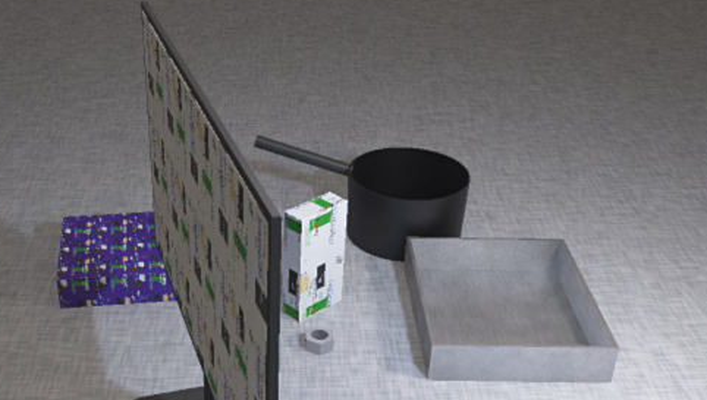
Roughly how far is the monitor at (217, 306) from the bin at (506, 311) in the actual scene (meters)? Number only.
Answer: 0.6
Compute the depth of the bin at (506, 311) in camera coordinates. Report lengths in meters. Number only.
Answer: 1.4
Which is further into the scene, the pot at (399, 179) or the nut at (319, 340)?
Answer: pot
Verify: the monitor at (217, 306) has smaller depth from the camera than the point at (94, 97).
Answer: Yes
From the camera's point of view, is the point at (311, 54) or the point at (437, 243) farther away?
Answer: point at (311, 54)
